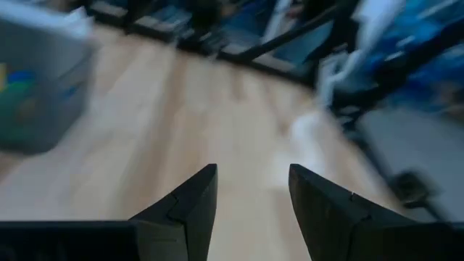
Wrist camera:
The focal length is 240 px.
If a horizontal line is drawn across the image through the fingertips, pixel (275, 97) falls above it.
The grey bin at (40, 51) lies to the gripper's left.
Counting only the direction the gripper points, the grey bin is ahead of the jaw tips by 19 cm.
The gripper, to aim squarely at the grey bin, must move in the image up.
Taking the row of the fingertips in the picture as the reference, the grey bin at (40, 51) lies above it.
